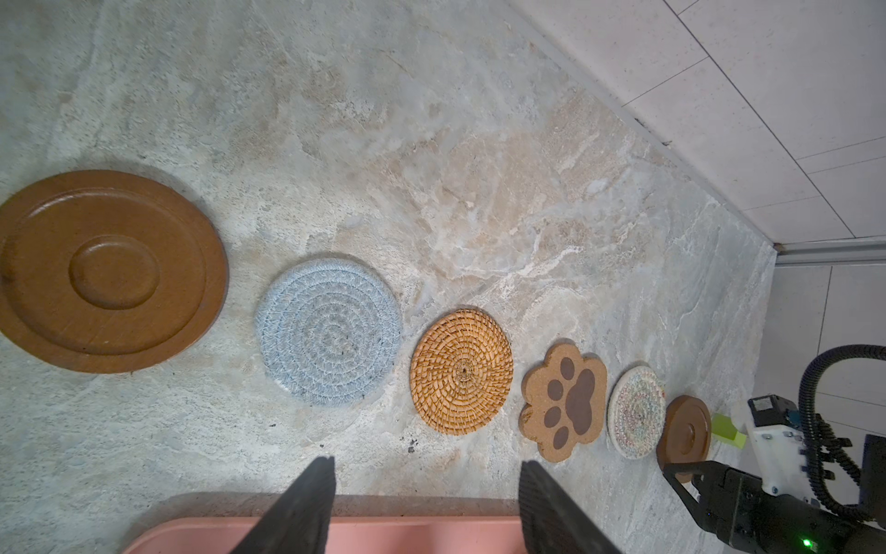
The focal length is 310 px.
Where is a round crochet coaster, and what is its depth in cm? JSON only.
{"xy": [327, 316], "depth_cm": 23.1}
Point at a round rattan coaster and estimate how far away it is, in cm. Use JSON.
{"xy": [463, 360], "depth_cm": 27.9}
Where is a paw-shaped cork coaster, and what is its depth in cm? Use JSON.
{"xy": [564, 387], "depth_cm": 32.7}
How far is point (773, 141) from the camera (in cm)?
37.3
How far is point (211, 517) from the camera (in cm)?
20.0
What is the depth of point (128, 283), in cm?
18.3
